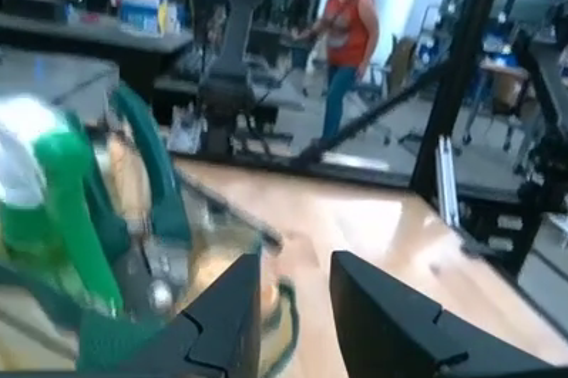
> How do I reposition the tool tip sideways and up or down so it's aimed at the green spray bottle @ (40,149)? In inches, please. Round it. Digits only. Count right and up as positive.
-3, 1
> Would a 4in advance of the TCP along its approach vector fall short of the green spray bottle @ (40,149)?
No
